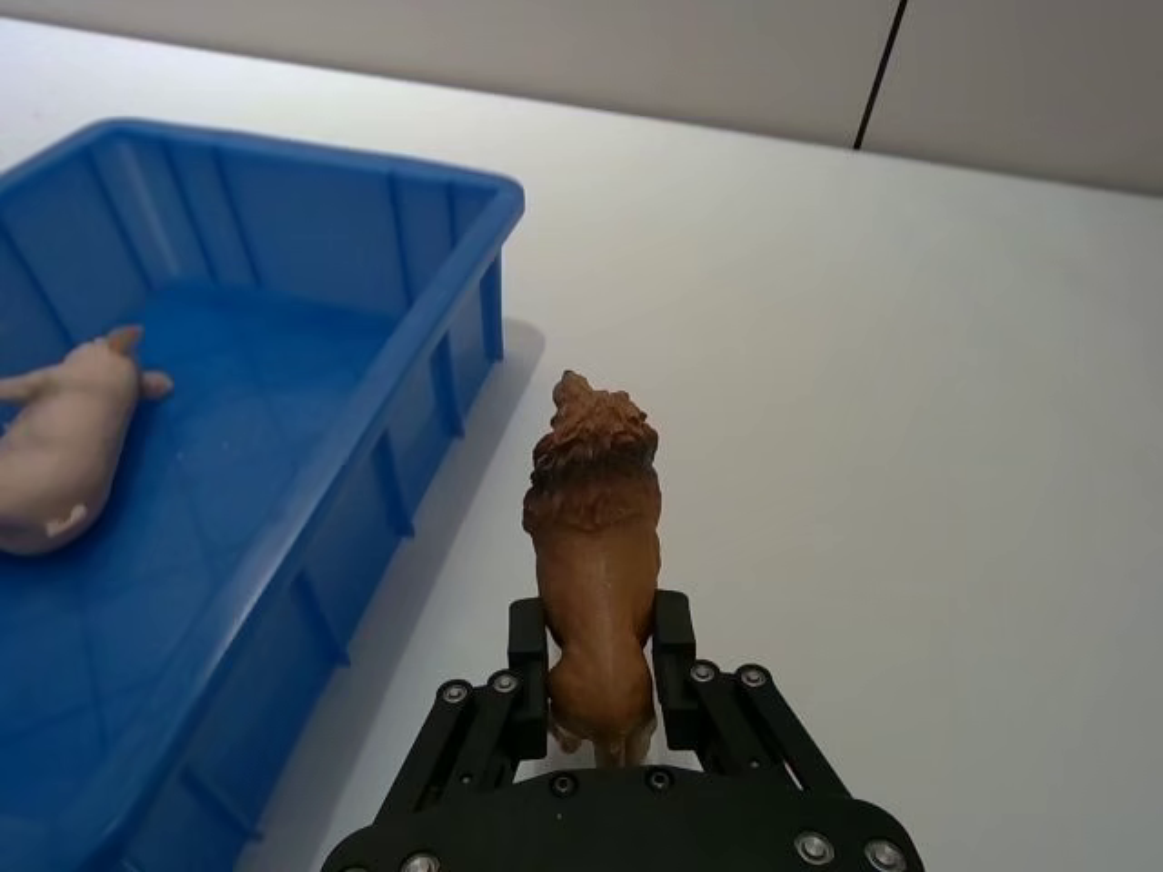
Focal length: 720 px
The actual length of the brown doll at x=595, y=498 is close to 3.0in.
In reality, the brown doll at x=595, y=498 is 1.1in wide.
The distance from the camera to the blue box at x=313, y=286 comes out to 12.3in.
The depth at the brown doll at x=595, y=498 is 6.3in.
